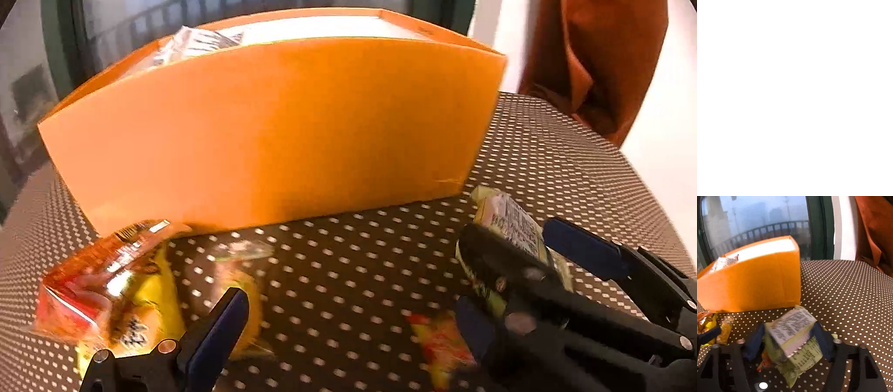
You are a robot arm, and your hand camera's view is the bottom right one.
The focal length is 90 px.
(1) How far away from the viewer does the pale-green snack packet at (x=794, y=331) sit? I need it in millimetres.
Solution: 108 mm
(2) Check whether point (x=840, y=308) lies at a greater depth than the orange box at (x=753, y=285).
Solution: Yes
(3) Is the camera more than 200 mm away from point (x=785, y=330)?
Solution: No
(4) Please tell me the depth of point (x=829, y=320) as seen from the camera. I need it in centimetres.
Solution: 17.0 cm
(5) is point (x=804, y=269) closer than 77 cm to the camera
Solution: Yes
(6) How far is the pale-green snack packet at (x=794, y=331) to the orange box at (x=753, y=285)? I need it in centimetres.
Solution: 10.5 cm
